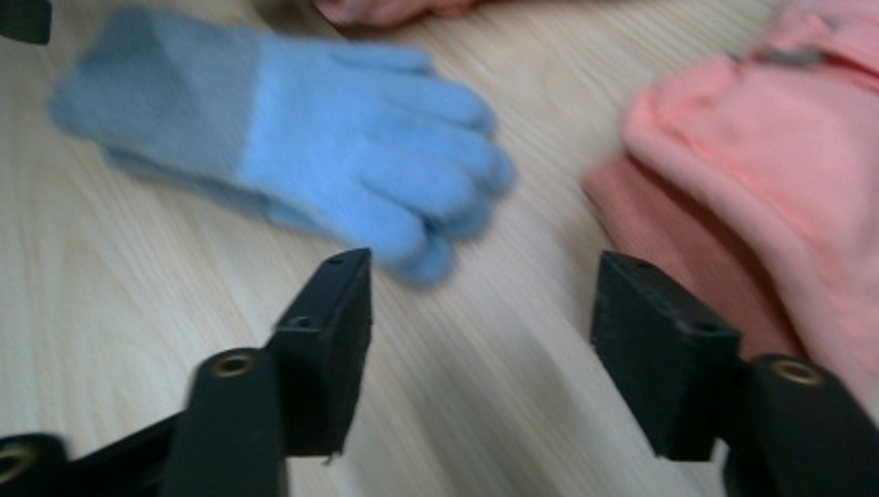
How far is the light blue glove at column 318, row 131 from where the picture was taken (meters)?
about 0.136 meters

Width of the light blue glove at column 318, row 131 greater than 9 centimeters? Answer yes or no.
no

